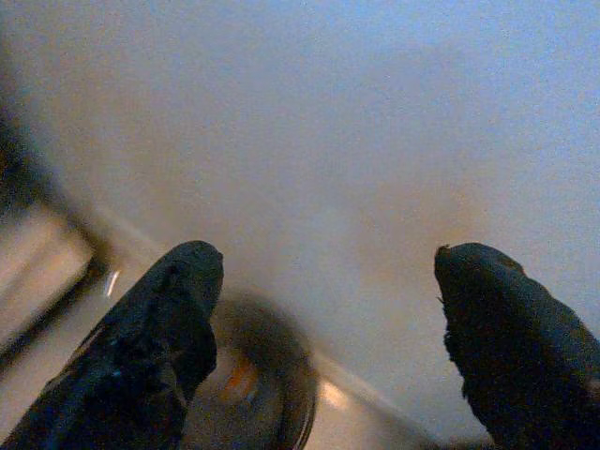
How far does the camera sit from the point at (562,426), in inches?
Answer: ~2.3 inches.
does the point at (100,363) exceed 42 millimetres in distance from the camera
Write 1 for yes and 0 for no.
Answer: 1
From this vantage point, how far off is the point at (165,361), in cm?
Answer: ~6.6 centimetres.
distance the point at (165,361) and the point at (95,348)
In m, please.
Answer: ~0.011 metres.
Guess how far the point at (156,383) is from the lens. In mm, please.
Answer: ~64 millimetres.
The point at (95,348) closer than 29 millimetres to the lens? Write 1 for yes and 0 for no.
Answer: 0
